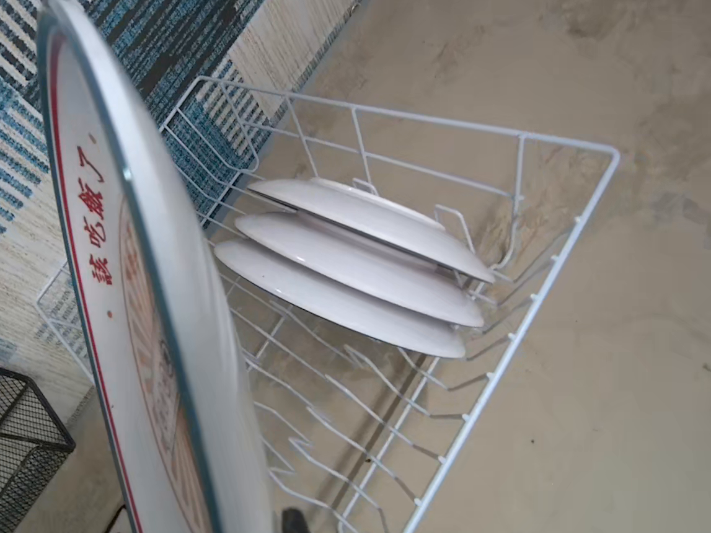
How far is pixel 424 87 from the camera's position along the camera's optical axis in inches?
21.10

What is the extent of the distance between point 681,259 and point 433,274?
21.7 centimetres

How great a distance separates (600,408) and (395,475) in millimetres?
153

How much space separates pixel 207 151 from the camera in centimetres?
55.0

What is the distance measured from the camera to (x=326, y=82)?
603mm

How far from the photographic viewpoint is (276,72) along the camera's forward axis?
1.981ft

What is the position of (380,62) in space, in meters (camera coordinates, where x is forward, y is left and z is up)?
(0.583, -0.026, 0.250)

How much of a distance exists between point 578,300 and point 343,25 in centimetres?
52.2

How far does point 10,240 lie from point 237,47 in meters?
0.356

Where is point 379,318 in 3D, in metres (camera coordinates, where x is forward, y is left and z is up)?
(0.239, -0.011, -0.028)

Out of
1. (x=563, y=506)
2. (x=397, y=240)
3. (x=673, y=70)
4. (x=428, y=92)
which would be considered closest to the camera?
(x=397, y=240)

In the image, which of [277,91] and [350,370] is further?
[277,91]

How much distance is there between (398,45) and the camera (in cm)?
58.5

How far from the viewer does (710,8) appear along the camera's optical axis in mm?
464

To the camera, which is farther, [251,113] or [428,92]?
[251,113]

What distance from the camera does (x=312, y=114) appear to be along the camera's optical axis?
0.582 metres

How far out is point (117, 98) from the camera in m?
0.054
